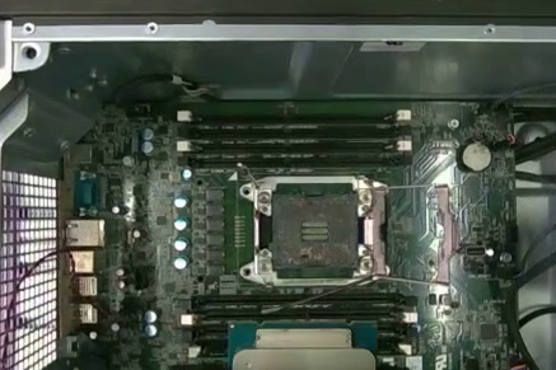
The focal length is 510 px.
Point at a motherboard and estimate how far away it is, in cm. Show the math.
Pixel: (216, 215)
Edges: (71, 266), (510, 270)
Size in pixels = sqrt((510 - 71)^2 + (270 - 266)^2) = 439 px
Real size ≈ 29.7 cm
Depth = focal length * real size / size in pixels = 510 * 29.7 / 439 = 34.5 cm
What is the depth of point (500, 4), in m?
0.21
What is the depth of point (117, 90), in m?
0.31
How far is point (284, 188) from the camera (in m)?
0.35
